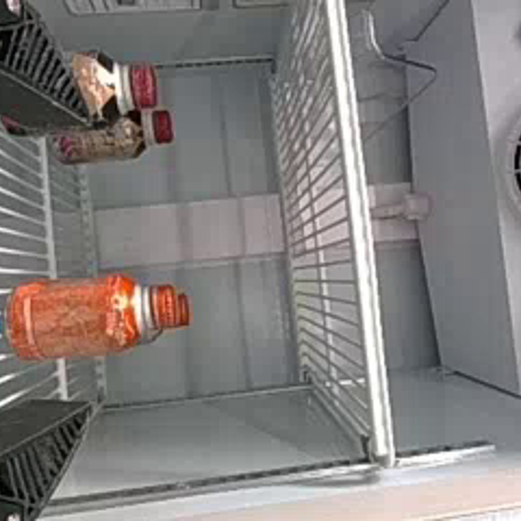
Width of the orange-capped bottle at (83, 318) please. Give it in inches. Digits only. 2.4
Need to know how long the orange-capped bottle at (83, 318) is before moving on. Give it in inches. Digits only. 5.7
